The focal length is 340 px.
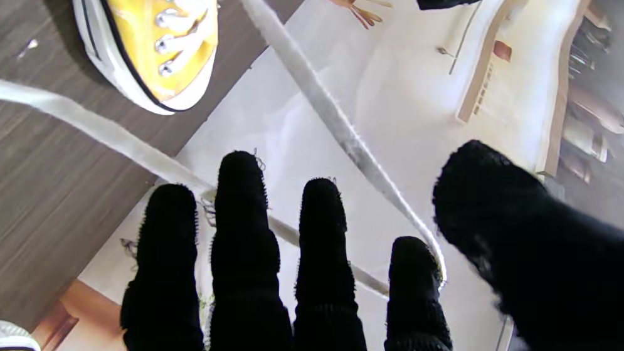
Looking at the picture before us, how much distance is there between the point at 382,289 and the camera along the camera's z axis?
1.570ft

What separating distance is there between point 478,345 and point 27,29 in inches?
22.30

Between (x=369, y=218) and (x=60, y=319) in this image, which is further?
(x=369, y=218)

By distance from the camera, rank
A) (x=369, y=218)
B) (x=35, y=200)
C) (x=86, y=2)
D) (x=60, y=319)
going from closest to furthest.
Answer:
(x=86, y=2) < (x=35, y=200) < (x=60, y=319) < (x=369, y=218)

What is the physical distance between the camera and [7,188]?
0.187 meters

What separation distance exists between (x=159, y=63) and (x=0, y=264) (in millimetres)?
189

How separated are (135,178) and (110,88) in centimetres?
16.3

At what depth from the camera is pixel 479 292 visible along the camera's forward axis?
50.4 centimetres

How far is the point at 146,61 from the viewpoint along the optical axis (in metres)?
0.169

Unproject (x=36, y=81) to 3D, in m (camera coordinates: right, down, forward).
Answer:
(-0.137, -0.047, 0.161)

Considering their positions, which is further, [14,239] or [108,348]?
[108,348]

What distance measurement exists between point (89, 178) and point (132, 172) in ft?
0.244

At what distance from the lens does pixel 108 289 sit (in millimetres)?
389

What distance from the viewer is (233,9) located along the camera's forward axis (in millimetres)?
337

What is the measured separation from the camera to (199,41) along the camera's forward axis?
186mm

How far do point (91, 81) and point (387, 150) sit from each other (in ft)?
1.406

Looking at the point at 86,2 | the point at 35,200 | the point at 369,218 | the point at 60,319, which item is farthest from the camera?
the point at 369,218

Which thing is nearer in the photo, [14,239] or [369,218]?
[14,239]

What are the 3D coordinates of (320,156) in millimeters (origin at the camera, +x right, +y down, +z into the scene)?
(11, -29, 514)

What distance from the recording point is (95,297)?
38.2 cm

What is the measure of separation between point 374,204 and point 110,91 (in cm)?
38.1

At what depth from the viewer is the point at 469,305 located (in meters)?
0.492

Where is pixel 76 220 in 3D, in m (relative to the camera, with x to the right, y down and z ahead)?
(-0.214, 0.041, 0.299)
